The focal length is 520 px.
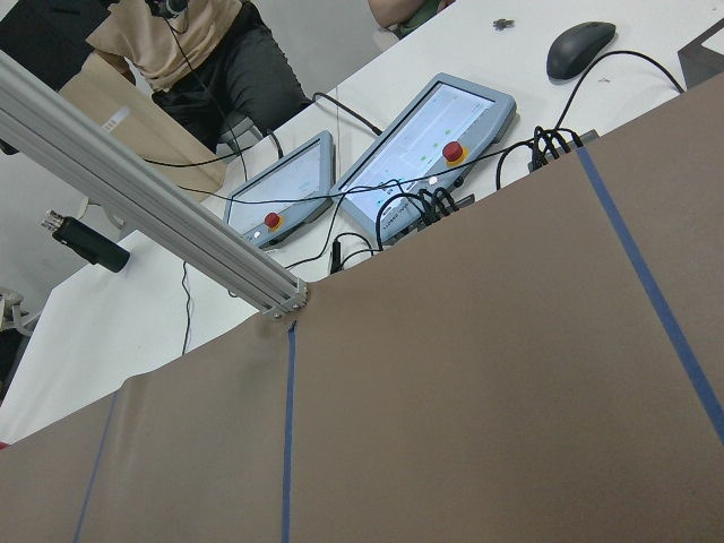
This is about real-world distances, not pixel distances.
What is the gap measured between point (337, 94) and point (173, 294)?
588mm

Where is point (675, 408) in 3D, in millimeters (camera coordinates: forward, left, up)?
(374, -224, -100)

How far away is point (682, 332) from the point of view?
0.398 m

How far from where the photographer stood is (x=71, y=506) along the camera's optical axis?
0.782m

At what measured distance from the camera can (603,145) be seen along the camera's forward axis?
1.759 feet

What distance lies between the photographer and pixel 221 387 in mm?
711

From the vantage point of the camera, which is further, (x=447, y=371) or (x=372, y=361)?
(x=372, y=361)

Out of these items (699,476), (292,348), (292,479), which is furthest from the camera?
(292,348)

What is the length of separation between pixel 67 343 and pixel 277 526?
1.112 metres

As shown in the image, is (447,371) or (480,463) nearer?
(480,463)

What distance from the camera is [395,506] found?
0.466 meters

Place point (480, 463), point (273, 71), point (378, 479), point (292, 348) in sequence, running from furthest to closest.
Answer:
point (273, 71)
point (292, 348)
point (378, 479)
point (480, 463)

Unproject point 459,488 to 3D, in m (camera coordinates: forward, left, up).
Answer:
(0.439, -0.081, -0.183)

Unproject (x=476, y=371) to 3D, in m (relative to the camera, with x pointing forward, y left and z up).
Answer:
(0.488, -0.106, -0.095)

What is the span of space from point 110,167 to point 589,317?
0.470 meters

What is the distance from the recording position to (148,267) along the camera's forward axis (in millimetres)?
1341

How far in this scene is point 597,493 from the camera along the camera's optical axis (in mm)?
376

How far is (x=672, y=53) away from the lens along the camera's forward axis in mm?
679

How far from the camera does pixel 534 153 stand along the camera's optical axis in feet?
2.040

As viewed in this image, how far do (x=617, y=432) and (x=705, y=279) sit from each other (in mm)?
139

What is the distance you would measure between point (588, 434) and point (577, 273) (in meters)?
0.148

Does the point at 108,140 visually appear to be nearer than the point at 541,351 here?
No

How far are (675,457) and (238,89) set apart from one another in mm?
1374
